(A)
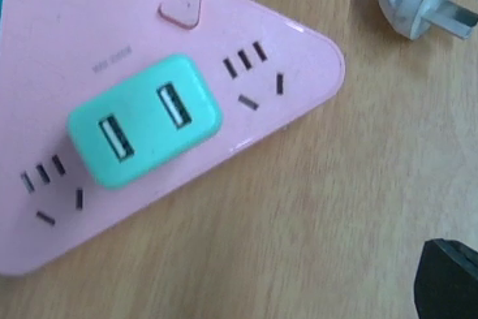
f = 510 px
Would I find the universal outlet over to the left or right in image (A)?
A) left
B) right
A)
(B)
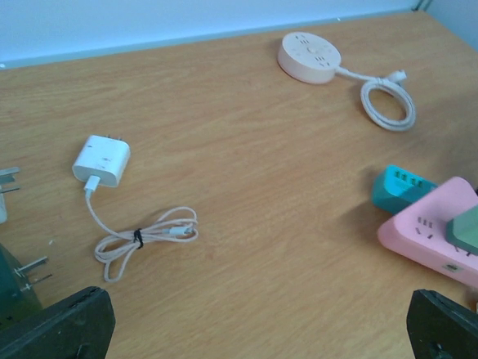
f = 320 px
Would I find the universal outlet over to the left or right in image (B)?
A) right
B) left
A)
